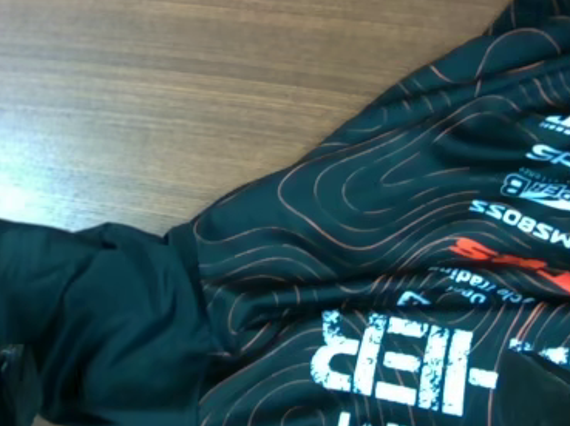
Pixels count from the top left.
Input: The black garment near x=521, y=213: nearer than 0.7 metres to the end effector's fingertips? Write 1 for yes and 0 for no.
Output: 1
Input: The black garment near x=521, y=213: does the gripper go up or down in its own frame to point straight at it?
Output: down
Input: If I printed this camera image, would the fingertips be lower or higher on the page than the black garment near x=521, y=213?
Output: lower
